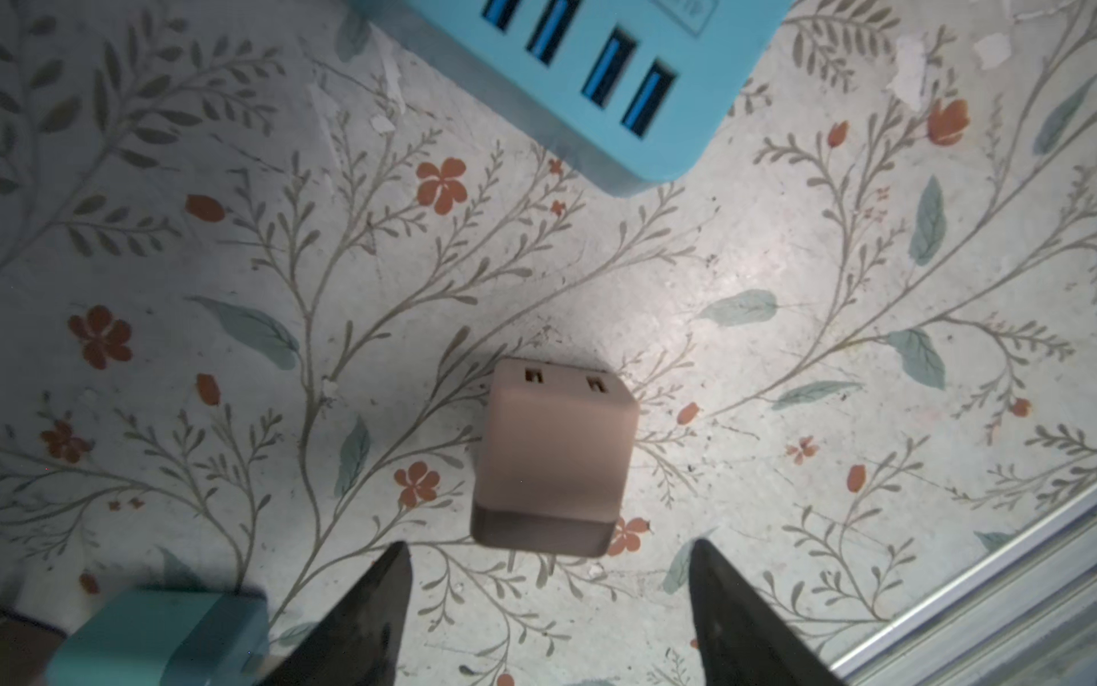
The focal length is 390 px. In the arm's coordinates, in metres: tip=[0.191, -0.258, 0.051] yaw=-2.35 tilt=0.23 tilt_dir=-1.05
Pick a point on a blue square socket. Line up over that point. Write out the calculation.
Blue square socket: at (619, 79)
Going straight down, the gripper lands at: (543, 531)
Error right in the picture: about 0.015 m
Error up in the picture: about 0.102 m
Picture right, in the arm's axes = (cos(yaw), sin(yaw)) = (cos(-2.35), sin(-2.35)) = (-0.703, -0.711)
Picture up, in the arm's axes = (-sin(yaw), cos(yaw)) = (0.711, -0.703)
Move = error right * picture right + error up * picture up = 0.015 * (-0.703, -0.711) + 0.102 * (0.711, -0.703) = (0.062, -0.082) m
New position = tip + move = (0.191, -0.258) + (0.062, -0.082) = (0.253, -0.340) m
Length of the move = sqrt(0.062^2 + (-0.082)^2) = 0.103 m
Lined up already (within 0.02 m)? 0.103 >= 0.02, so no
